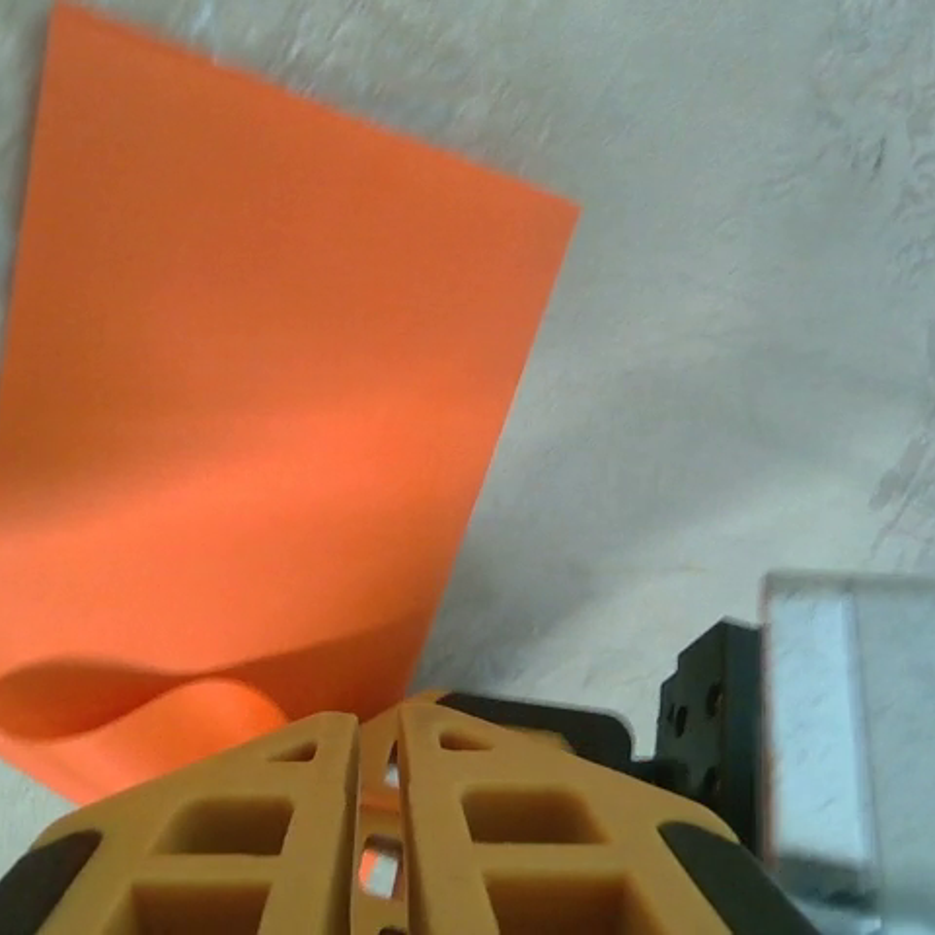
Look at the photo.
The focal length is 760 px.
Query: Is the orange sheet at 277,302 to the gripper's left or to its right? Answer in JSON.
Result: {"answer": "left"}
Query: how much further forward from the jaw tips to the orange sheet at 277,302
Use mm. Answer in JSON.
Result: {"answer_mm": 47}
